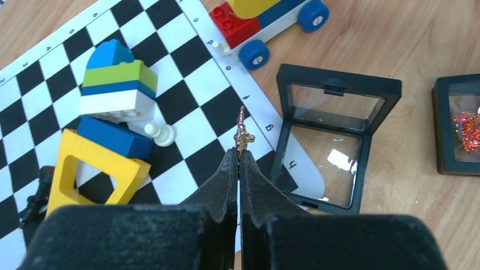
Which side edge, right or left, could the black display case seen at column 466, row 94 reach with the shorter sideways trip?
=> right
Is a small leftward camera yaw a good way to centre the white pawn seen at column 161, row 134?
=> yes
